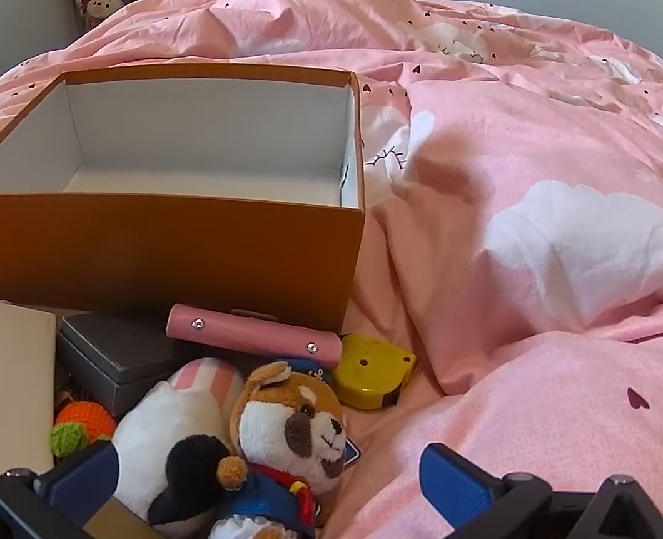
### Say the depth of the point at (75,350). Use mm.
254

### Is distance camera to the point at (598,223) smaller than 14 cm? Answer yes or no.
no

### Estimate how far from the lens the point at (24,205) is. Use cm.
25.0

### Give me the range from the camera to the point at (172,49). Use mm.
700

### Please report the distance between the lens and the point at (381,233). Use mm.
408

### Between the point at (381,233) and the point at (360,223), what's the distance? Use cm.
14.6

